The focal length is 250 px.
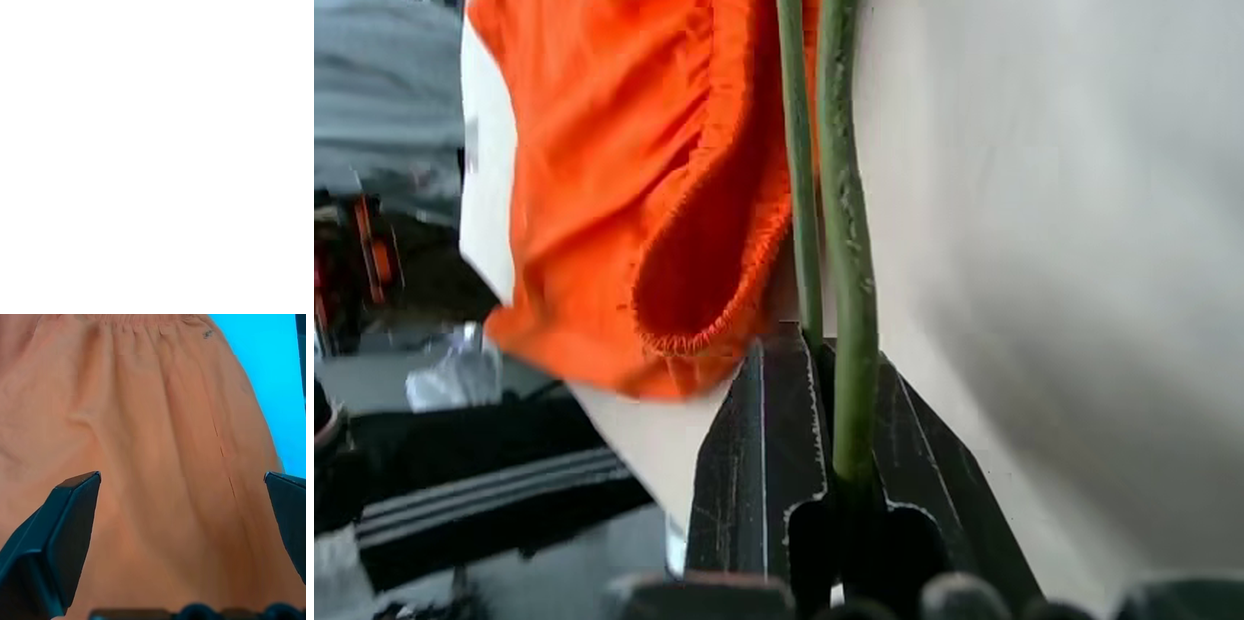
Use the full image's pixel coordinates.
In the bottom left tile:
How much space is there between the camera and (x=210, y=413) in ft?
0.57

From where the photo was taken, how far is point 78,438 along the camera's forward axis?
17.3cm

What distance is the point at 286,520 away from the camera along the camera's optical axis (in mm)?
90

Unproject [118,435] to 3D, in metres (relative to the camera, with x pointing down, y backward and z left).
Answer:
(-0.021, -0.165, 0.022)

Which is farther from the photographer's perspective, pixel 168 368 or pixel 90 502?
pixel 168 368

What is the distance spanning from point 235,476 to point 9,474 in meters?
0.15

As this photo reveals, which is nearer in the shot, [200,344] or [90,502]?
[90,502]

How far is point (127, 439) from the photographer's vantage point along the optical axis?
16.5 centimetres

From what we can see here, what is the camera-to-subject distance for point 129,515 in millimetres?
142

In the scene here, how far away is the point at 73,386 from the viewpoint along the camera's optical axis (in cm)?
19.4

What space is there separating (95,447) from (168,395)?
0.214ft

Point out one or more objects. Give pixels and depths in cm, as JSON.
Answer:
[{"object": "shorts", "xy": [146, 441], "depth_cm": 16.7}]

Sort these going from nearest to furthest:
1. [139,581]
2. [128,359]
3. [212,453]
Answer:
[139,581] → [212,453] → [128,359]

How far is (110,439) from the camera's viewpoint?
16.3cm

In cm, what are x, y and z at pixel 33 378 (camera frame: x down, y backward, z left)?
(-7.2, -20.8, 9.8)

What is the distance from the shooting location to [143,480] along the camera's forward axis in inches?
6.03

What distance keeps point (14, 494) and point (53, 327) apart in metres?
0.16
